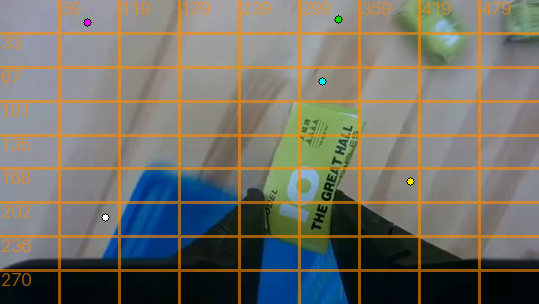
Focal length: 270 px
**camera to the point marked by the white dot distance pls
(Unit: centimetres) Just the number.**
19.8

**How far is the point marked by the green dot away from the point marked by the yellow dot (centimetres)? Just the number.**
14.6

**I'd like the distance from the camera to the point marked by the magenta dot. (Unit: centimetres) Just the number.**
18.7

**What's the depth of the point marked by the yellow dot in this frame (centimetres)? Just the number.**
23.1

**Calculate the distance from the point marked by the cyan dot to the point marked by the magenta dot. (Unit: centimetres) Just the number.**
17.4

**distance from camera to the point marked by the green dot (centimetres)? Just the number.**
21.3

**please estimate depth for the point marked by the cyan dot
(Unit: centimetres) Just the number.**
21.6

